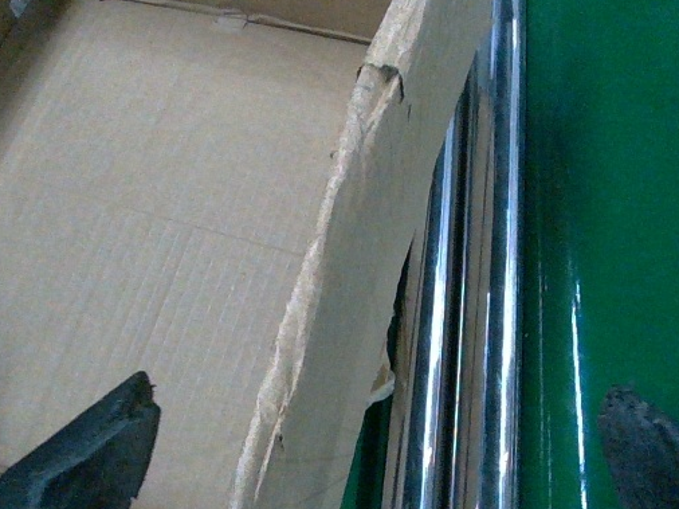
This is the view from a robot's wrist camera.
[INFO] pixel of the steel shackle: Not found
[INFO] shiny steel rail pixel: (474, 313)
